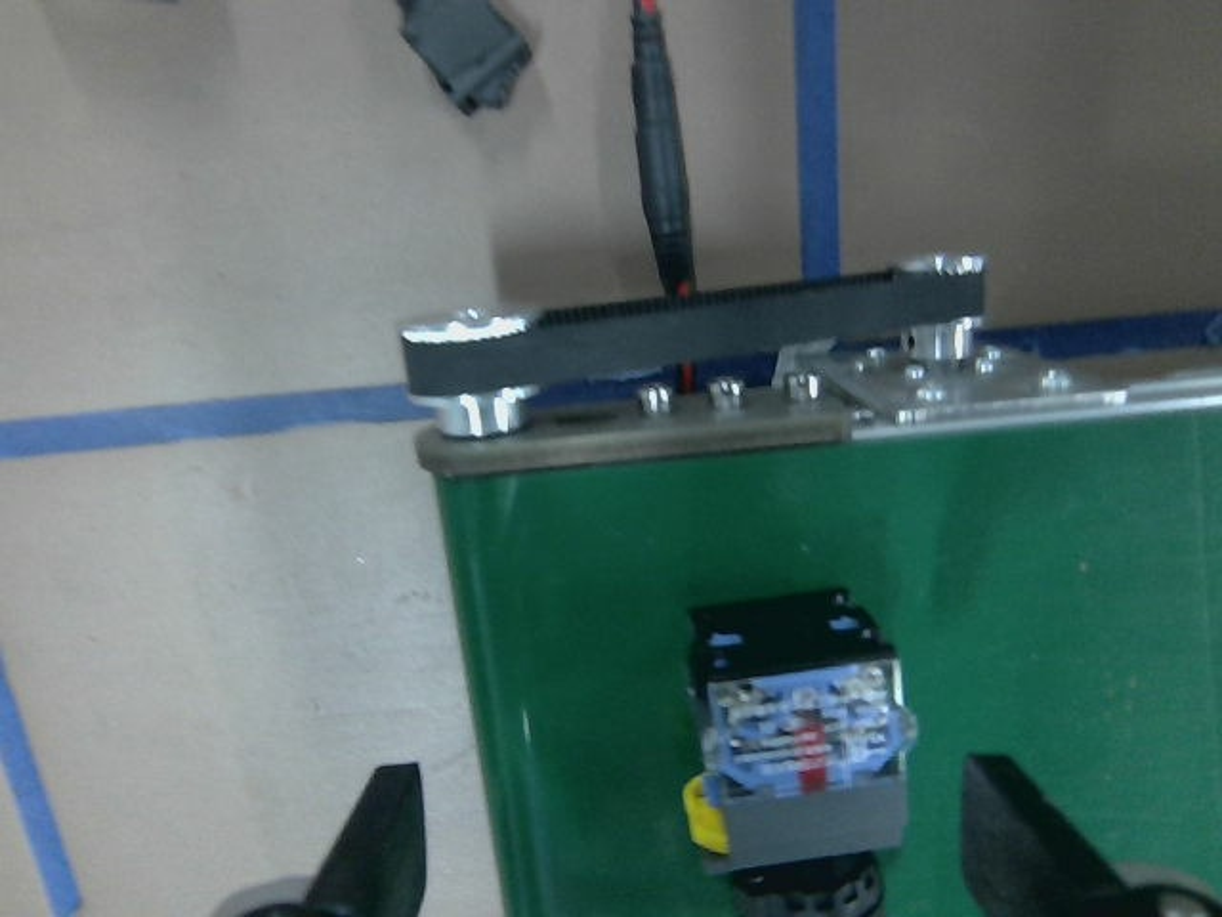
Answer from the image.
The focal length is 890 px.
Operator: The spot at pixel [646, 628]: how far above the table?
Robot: 7.2 cm
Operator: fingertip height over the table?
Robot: 9.3 cm
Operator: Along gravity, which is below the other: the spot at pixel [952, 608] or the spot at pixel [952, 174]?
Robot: the spot at pixel [952, 174]
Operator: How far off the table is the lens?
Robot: 22.8 cm
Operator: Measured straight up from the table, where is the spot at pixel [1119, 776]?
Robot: 7.1 cm
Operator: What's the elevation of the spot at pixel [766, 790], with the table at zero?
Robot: 9.2 cm
